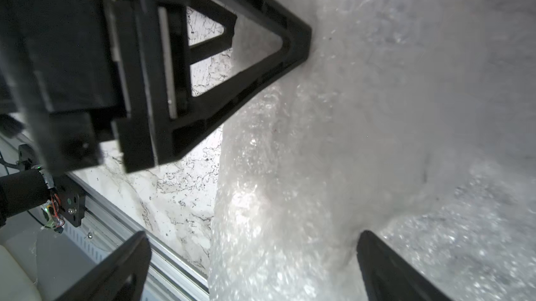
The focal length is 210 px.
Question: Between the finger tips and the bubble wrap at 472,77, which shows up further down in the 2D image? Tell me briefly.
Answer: In the 2D image, the finger tips appear further down.

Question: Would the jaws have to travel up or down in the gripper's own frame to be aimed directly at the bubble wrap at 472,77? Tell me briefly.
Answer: Go up.

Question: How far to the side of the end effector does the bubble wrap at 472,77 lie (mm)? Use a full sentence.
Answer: The lateral shift required before the jaws line up with the bubble wrap at 472,77 is 140 millimeters right.

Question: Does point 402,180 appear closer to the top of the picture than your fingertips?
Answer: Yes.

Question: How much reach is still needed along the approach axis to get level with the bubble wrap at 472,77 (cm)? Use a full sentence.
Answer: Along the gripper's pointing direction, the bubble wrap at 472,77 lies ahead of the fingertips by 7.4 centimeters.

